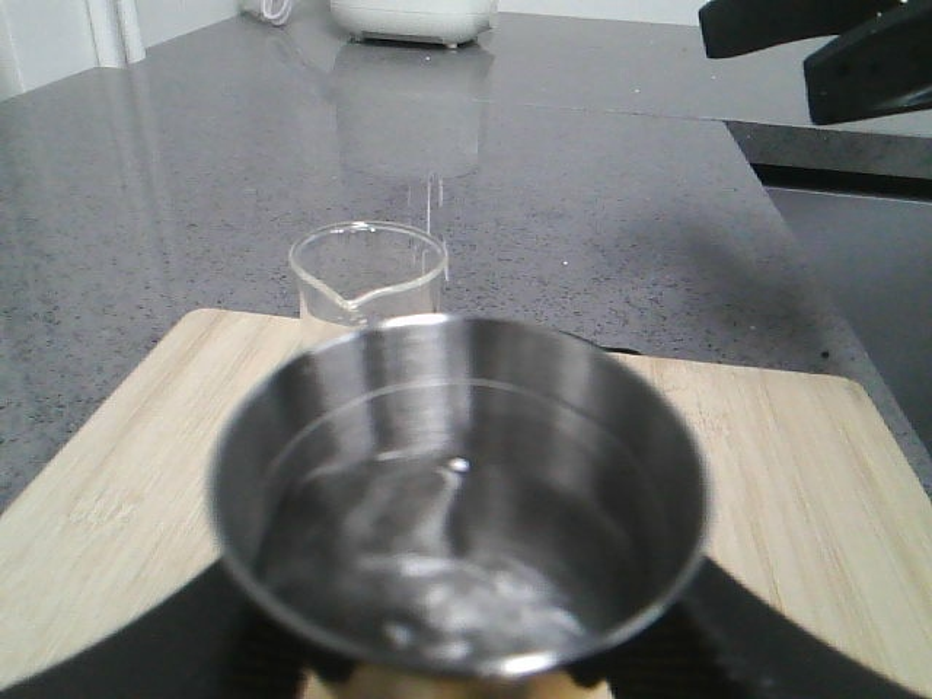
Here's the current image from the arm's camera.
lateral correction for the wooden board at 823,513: right
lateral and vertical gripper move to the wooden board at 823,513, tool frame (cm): 11 to the right, 6 down
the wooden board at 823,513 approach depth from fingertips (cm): 9
